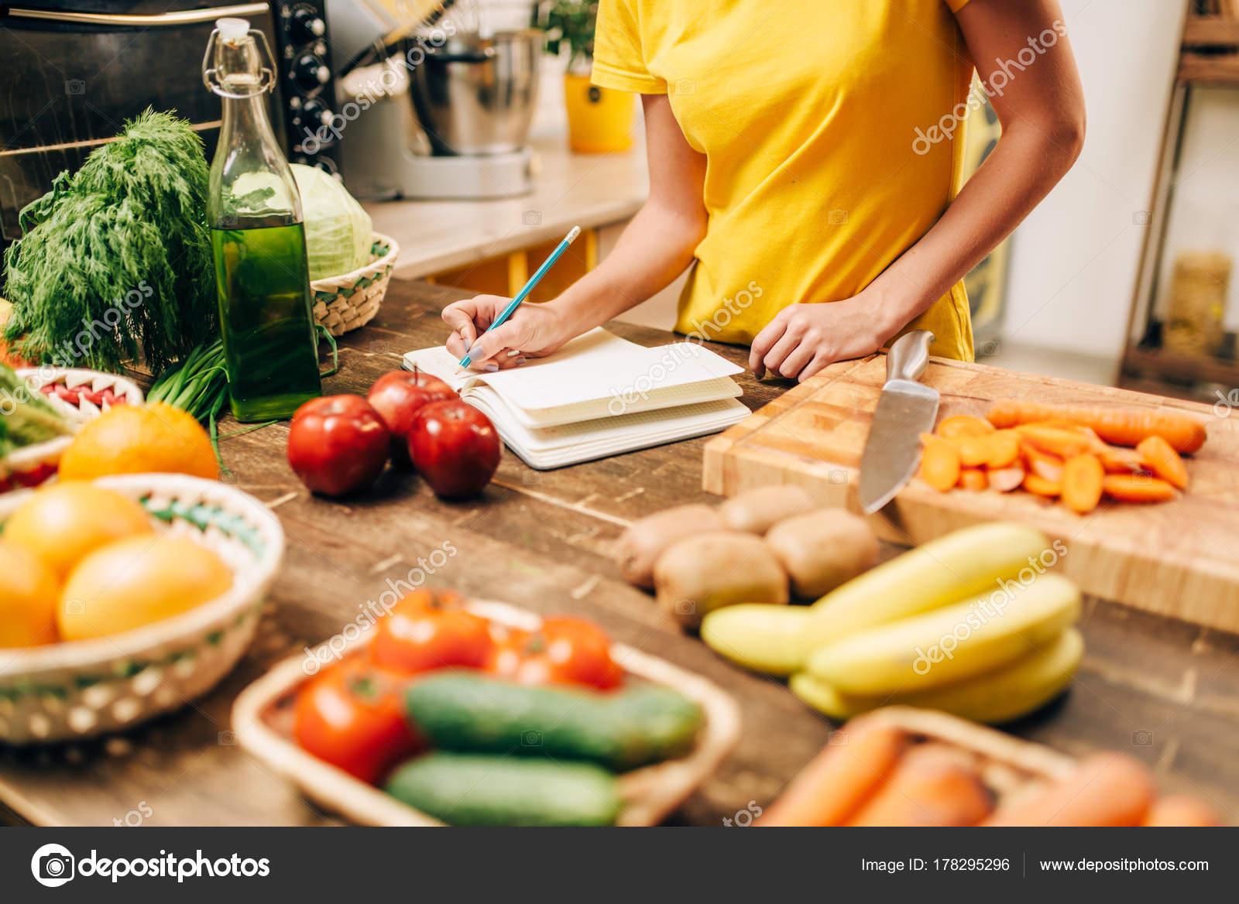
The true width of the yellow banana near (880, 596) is 2.8 centimetres.
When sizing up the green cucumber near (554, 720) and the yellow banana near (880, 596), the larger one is the yellow banana.
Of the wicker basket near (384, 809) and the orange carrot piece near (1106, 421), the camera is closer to the wicker basket.
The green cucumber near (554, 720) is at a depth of 56.8 centimetres.
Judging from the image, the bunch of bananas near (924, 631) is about 17.6 centimetres long.
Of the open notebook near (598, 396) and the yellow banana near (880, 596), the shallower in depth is the yellow banana.
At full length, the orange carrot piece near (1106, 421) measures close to 14.3 centimetres.
